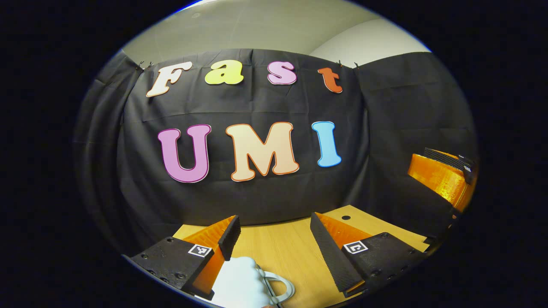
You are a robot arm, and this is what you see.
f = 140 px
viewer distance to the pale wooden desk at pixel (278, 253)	42.6 centimeters
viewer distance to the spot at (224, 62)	59.2 centimeters
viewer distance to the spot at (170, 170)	54.3 centimeters
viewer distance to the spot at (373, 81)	76.3 centimeters
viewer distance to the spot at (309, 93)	71.7 centimeters
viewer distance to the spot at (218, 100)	58.7 centimeters
